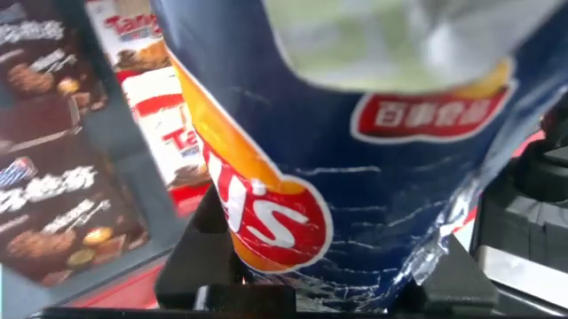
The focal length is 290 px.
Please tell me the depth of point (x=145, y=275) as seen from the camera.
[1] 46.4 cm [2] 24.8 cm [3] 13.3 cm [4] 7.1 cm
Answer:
2
